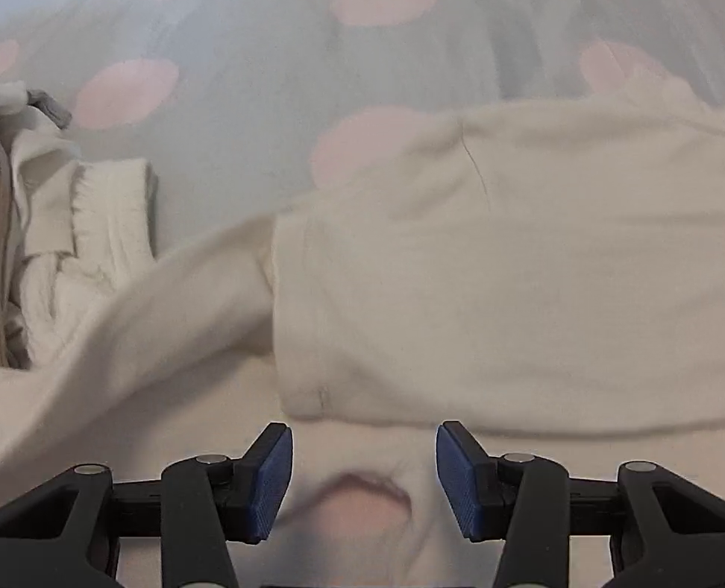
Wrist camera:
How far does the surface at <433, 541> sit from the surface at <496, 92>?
The direct distance between the surface at <496, 92> and the surface at <433, 541> works out to 24.2 cm.
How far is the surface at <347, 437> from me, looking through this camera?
The picture puts the surface at <347, 437> at a depth of 21.5 cm.
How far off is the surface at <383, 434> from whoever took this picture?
In this image, the depth of the surface at <383, 434> is roughly 21.3 cm.
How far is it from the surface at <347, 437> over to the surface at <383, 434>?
The surface at <347, 437> and the surface at <383, 434> sit about 1.4 cm from each other.
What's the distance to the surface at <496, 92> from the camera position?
From where the picture was taken, the surface at <496, 92> is about 30.5 cm away.
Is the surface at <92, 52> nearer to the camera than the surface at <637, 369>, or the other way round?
Of the surface at <637, 369> and the surface at <92, 52>, the shallower in depth is the surface at <637, 369>.
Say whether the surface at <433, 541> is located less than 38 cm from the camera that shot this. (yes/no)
Yes.
